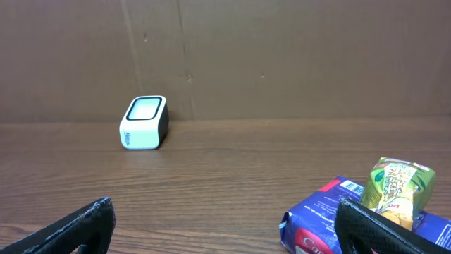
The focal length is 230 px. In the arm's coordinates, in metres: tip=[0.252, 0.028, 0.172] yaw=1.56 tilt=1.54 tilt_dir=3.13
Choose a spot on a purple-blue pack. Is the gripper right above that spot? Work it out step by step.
Purple-blue pack: pixel (328, 222)
Where the gripper would land: below the image
Offset right in the image ≈ 0.099 m
Offset up in the image ≈ 0.098 m
Image right, in the arm's axes = (cos(yaw), sin(yaw)) = (cos(1.56), sin(1.56)) = (0.011, 1.000)
Image up, in the arm's axes = (-sin(yaw), cos(yaw)) = (-1.000, 0.011)
Move = offset right × image right + offset up × image up = 0.099 × (0.011, 1.000) + 0.098 × (-1.000, 0.011) = (-0.097, 0.100) m
New position = tip + move = (0.252, 0.028) + (-0.097, 0.100) = (0.155, 0.128) m
Distance to move = √((-0.097)² + 0.100²) = 0.139 m
Lined up (within 0.02 m)? 0.139 ≥ 0.02, so no
